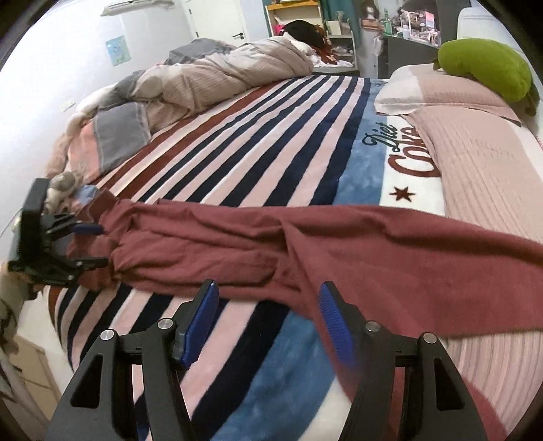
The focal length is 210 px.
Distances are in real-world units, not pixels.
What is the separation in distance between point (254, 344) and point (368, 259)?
0.471 feet

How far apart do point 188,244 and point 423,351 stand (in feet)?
0.88

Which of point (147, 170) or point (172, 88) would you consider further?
point (172, 88)

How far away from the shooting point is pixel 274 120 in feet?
1.65

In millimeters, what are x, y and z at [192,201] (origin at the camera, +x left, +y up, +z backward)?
(123, 49, -334)

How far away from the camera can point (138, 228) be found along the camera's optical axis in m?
0.30

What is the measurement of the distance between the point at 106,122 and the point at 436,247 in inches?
35.47

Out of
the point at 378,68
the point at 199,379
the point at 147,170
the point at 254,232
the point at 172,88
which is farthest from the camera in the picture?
the point at 378,68

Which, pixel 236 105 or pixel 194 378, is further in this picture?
pixel 236 105

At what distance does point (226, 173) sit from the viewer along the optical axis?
1.219 ft

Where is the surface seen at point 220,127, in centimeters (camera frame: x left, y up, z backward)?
(13.3, 30.2, -54.9)

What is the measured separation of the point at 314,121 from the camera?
45.9 cm

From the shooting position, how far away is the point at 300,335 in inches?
6.91

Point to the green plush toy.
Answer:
[485,68]

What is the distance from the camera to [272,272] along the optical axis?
0.22 metres

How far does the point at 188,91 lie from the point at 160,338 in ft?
2.62

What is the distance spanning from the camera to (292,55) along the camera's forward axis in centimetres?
72.6

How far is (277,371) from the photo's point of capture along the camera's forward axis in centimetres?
15.7

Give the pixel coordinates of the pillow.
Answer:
(441, 91)
